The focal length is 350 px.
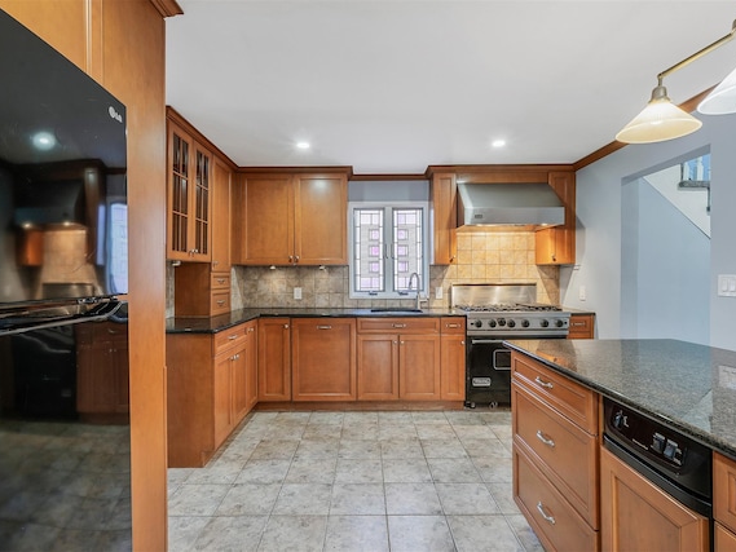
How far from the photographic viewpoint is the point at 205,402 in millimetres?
2429

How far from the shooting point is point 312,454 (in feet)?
8.41

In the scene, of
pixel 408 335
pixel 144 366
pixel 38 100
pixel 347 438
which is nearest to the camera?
pixel 38 100

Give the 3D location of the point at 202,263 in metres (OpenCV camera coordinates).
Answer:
(-1.42, -0.11, 3.04)

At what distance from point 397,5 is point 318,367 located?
9.17 ft

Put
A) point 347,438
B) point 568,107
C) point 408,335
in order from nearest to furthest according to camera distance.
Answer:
point 568,107 < point 347,438 < point 408,335

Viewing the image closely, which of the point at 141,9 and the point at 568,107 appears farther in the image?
the point at 568,107

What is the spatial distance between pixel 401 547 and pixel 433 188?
2997 millimetres

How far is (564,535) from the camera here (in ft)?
4.48

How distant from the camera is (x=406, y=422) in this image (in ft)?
10.3

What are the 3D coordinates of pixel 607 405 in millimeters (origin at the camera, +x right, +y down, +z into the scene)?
(788, 425, 1156)

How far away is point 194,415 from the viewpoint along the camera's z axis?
2.43 meters

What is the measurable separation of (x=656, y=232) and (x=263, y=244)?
143 inches

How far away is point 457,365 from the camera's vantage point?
3.33m

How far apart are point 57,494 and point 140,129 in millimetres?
1139

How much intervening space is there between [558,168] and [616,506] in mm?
3295

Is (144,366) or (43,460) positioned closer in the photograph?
(43,460)

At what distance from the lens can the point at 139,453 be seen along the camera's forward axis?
1.25 metres

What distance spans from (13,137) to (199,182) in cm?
239

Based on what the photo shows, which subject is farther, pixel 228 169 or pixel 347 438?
pixel 228 169

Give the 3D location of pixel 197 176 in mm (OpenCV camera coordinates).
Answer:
(-1369, -800, 2851)

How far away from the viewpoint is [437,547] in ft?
5.48

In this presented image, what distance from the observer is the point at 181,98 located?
2.24m
